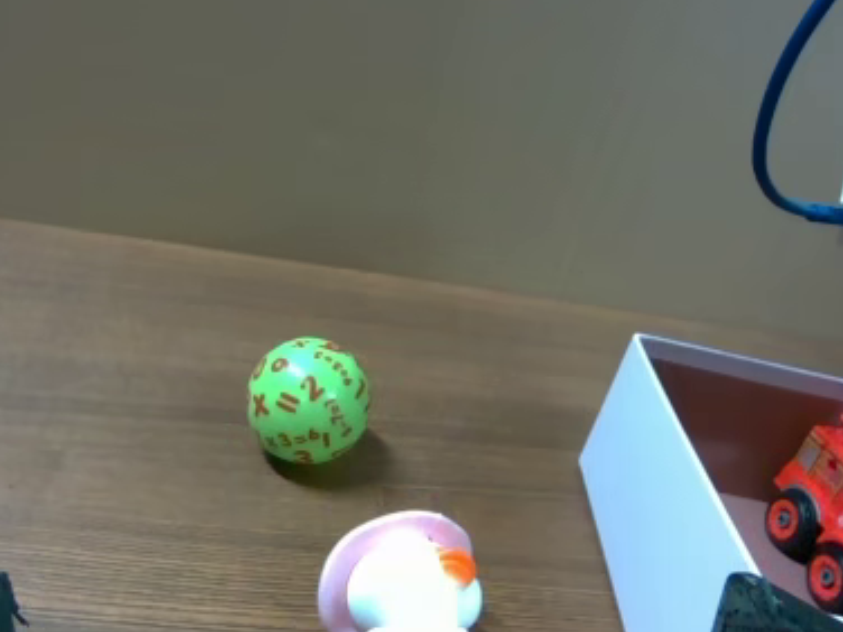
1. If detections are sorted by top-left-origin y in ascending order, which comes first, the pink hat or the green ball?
the green ball
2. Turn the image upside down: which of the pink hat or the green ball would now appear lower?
the green ball
